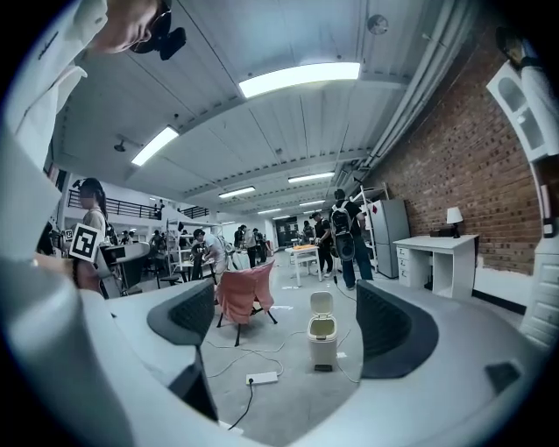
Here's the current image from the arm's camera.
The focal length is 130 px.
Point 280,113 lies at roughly 65.8 inches from the camera.
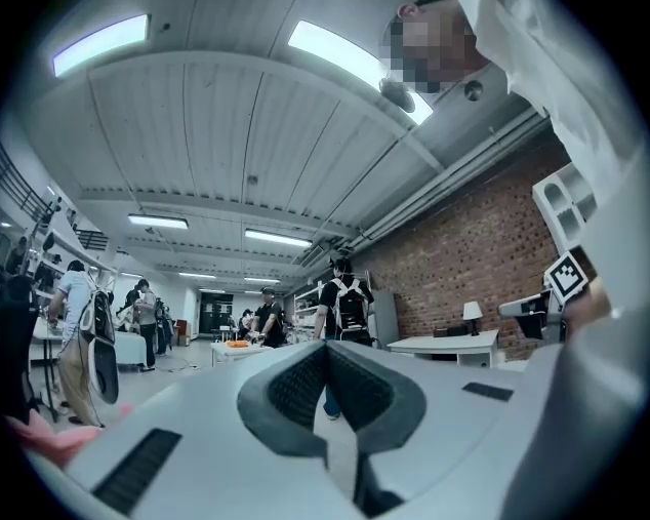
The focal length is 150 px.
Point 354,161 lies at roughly 69.6 inches from the camera.
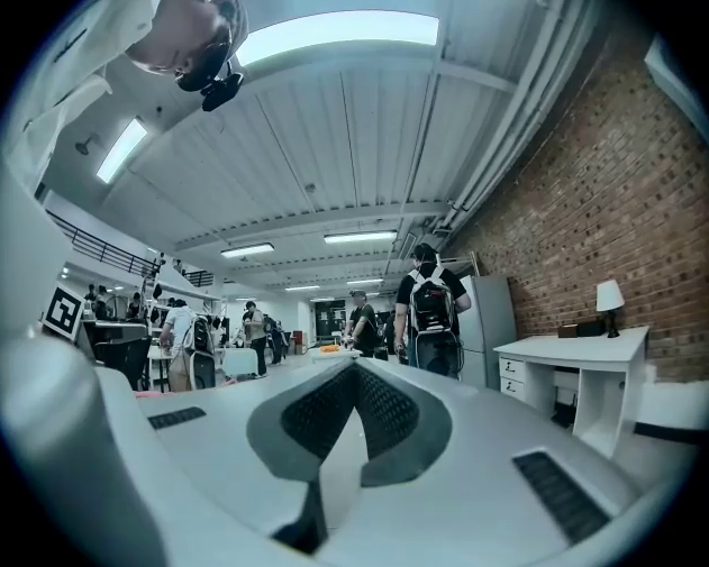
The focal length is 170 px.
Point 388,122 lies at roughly 49.7 inches from the camera.
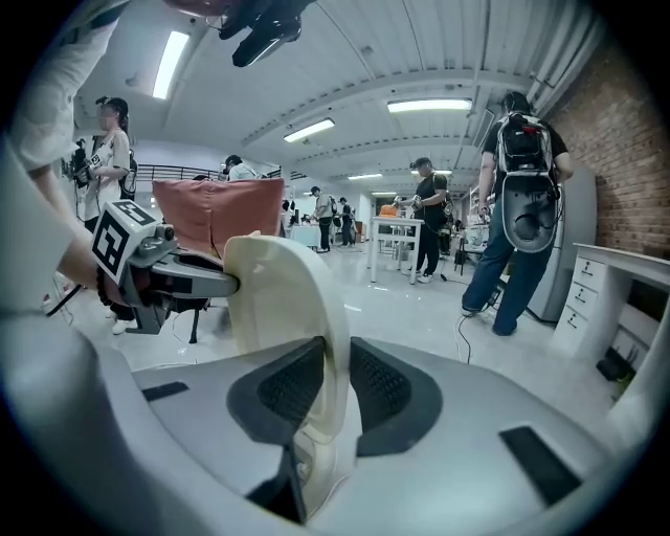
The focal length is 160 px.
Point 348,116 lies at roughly 99.2 inches from the camera.
